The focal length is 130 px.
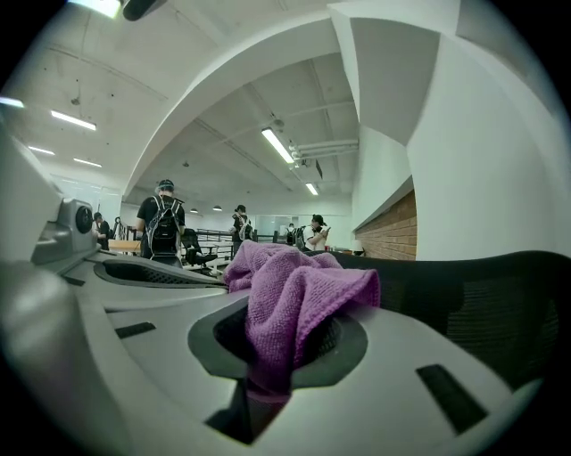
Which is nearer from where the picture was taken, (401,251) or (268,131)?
(401,251)

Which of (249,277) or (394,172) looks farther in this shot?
(394,172)

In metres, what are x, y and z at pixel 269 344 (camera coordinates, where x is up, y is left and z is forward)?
(-0.069, 0.008, 0.061)

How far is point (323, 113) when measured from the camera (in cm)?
187.1

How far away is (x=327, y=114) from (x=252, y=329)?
2665 mm

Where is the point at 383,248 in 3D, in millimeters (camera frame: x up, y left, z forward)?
(-282, -1122, 1288)

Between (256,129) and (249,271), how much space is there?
3185 mm

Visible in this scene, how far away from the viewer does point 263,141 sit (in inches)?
111.97

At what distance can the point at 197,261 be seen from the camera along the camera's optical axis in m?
2.522

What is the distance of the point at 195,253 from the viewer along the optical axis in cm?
249.7

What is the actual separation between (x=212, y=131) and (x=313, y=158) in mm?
2313

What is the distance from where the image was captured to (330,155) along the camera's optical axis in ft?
8.142

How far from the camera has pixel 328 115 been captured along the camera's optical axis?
180.5cm

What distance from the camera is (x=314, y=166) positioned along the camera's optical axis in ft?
10.215

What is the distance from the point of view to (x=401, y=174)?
0.559 meters

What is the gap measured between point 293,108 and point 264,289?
271.6cm

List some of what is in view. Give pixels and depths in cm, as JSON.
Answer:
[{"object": "cloth", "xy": [299, 299], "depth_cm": 7.0}]

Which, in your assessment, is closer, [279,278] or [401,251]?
[279,278]
